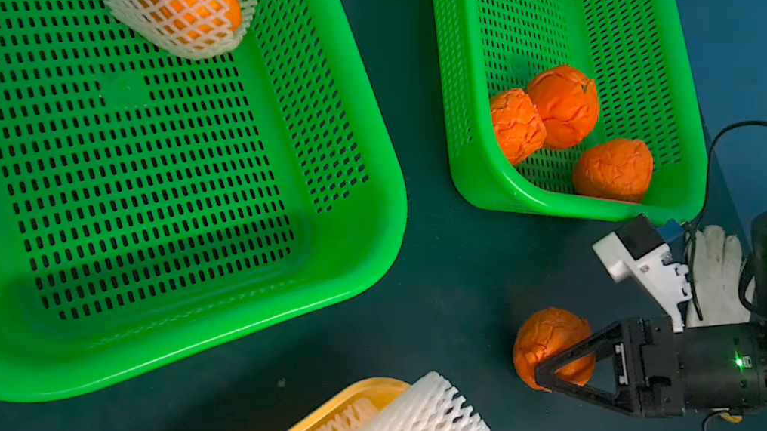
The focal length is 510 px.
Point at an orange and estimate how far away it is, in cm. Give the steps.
Position in the image: (563, 93)
Edges: (540, 115), (597, 96)
Size in pixels = sqrt((597 - 540)^2 + (115 - 96)^2) = 60 px
Physical size ≈ 5.3 cm
Depth = focal length * physical size / size in pixels = 510 * 5.3 / 60 = 45.0 cm
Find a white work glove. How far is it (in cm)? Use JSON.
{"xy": [714, 263], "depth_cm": 58.4}
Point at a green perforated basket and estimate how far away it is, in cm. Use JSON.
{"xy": [105, 203], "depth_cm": 33.0}
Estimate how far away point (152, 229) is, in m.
0.34
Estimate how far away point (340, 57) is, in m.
0.33
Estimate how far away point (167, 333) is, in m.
0.25
